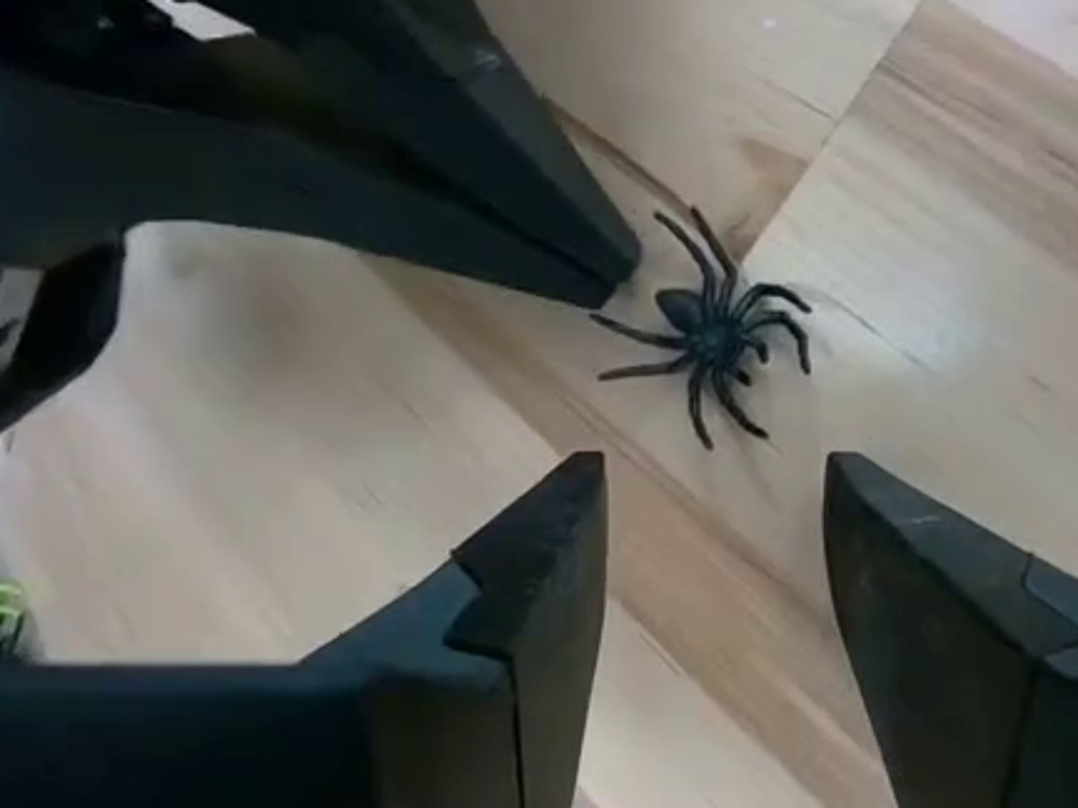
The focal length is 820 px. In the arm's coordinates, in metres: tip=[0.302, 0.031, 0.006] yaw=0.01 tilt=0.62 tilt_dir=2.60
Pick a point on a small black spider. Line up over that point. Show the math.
Small black spider: pixel (719, 320)
Spot straight below the gripper: (764, 483)
Gap right in the picture: about -0.007 m
Gap up in the picture: about 0.023 m
Picture right, in the arm's axes = (cos(yaw), sin(yaw)) = (cos(0.01), sin(0.01)) = (1.000, 0.010)
Picture up, in the arm's axes = (-sin(yaw), cos(yaw)) = (-0.010, 1.000)
Move = gap right * picture right + gap up * picture up = -0.007 * (1.000, 0.010) + 0.023 * (-0.010, 1.000) = (-0.007, 0.023) m
Goal = tip + move = (0.302, 0.031) + (-0.007, 0.023) = (0.295, 0.054) m
Distance to move = sqrt((-0.007)^2 + 0.023^2) = 0.024 m
Lined up to begin with (within 0.02 m)? 0.024 >= 0.02, so no
